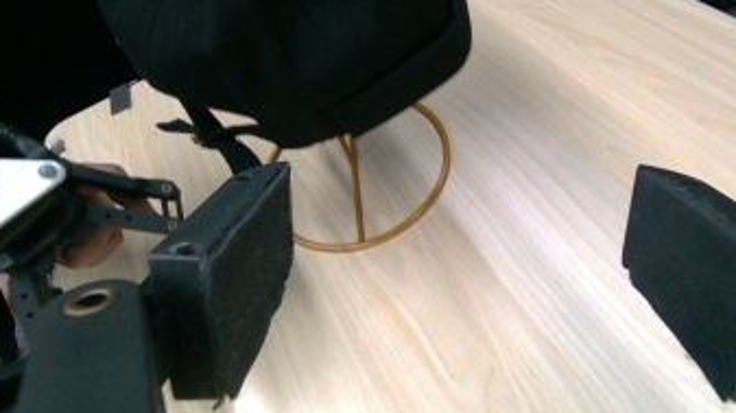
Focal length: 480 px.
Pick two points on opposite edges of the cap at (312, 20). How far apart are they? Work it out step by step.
True size ~ 17.3 cm
Edge pixels: (105, 20), (468, 20)
Apparent size = 468 - 105 = 363 px
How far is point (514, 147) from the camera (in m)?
0.37
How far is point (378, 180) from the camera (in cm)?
37.7
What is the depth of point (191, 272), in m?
0.06
